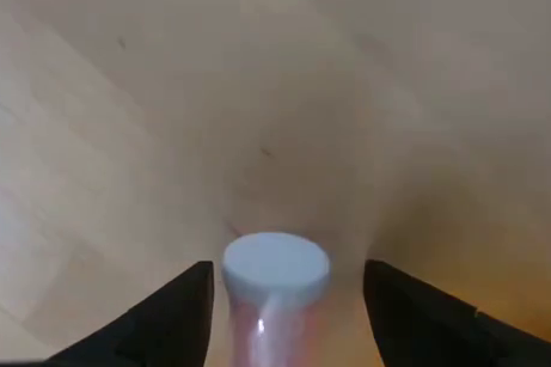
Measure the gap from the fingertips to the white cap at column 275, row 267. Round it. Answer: About 1cm.
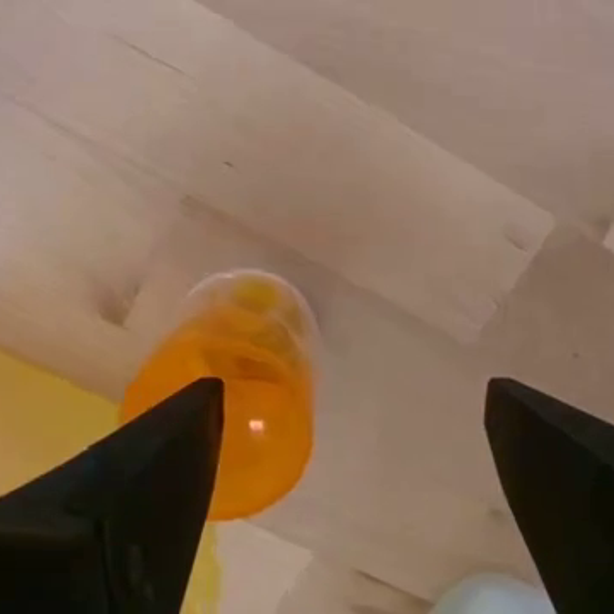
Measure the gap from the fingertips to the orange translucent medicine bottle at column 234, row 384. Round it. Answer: About 3cm.
